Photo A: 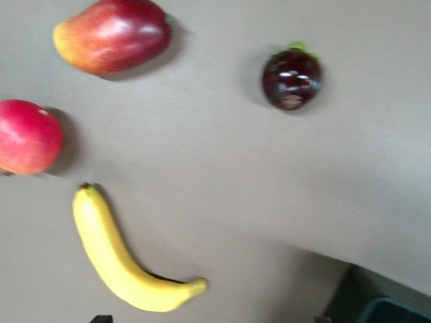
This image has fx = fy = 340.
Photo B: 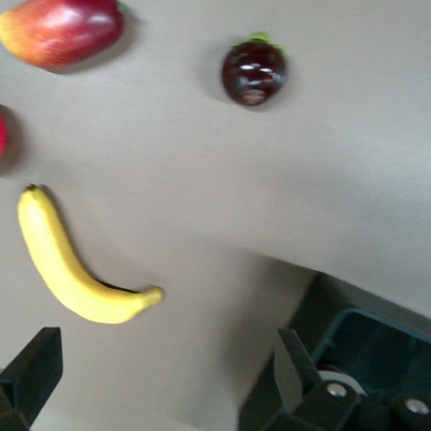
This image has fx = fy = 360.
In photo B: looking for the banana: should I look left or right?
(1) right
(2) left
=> (2) left
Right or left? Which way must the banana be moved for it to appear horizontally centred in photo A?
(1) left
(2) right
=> (2) right
